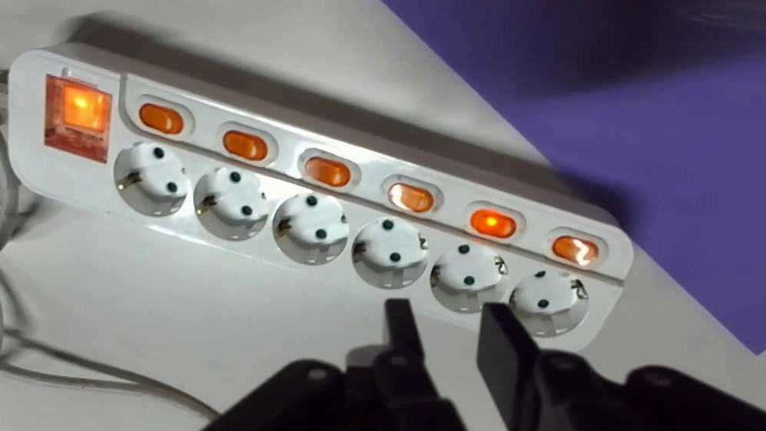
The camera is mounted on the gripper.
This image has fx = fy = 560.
[INFO] the power strip at (x=144, y=144)_width (millimetres): 78
[INFO] estimated depth of the power strip at (x=144, y=144) (millimetres): 290
[INFO] the power strip at (x=144, y=144) tip-to-tip length (millimetres): 315
